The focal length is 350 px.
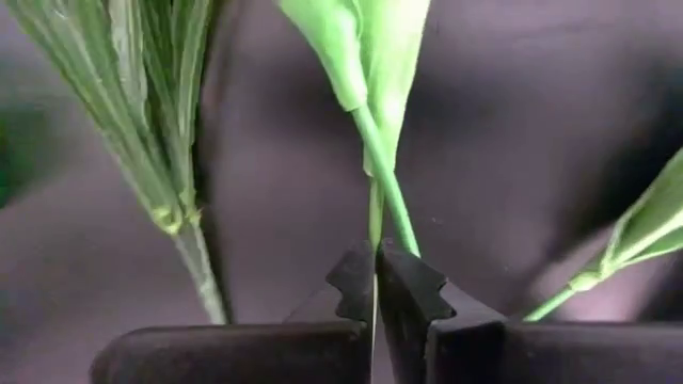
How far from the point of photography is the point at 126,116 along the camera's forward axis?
114 millimetres

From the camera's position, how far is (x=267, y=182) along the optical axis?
13.0 centimetres

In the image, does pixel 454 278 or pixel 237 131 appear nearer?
pixel 237 131

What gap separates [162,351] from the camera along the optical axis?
3.5 cm

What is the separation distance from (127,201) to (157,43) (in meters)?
0.065

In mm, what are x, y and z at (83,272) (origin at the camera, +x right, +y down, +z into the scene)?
(-123, 37, 160)

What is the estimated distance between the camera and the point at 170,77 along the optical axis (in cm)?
11.2

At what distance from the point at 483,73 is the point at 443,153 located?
0.028m

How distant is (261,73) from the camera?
110 millimetres

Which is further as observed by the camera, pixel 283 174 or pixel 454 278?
pixel 454 278

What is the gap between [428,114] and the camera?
4.46 inches

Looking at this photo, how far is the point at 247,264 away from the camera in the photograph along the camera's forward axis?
0.151m

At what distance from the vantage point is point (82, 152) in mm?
127

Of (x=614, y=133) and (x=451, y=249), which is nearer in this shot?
(x=614, y=133)

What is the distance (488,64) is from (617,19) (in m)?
0.036

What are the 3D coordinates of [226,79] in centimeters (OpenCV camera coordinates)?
(-3.9, -3.7, 11.2)

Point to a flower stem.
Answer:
[399,207]

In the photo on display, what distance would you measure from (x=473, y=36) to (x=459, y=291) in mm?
74
